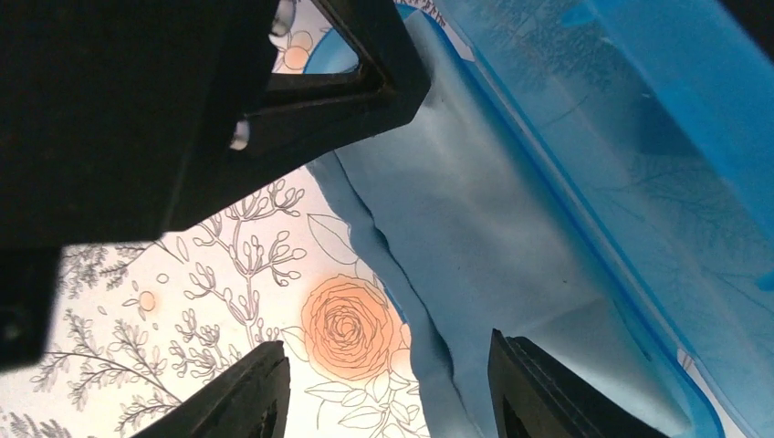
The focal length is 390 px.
<question>If the wrist turned the camera away from the case seen at column 657, row 136, would it be turning right or left?</question>
<answer>left</answer>
<question>Want the case seen at column 657, row 136 farther from the image centre? Push it from which side, right or left?</question>
<answer>left</answer>
